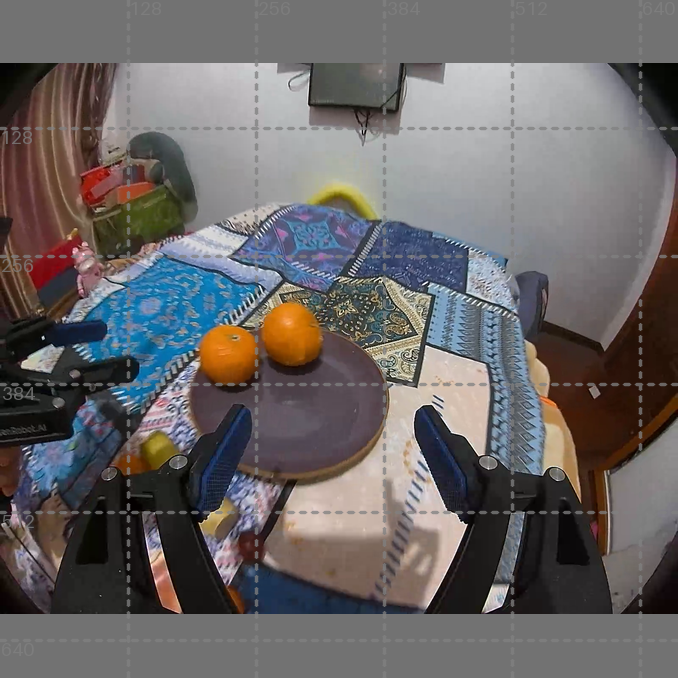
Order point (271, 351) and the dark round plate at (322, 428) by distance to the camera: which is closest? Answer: the dark round plate at (322, 428)
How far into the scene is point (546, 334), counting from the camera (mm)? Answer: 1316mm
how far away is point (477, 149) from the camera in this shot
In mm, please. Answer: 794mm
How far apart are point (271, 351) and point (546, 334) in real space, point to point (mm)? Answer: 1836mm
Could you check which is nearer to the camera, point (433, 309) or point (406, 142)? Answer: point (433, 309)
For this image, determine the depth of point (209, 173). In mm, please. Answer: 1138mm
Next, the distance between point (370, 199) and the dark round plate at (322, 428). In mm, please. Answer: 1197mm
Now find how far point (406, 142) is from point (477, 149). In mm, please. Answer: 331mm
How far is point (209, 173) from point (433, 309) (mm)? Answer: 1454mm
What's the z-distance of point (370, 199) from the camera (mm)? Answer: 1123mm
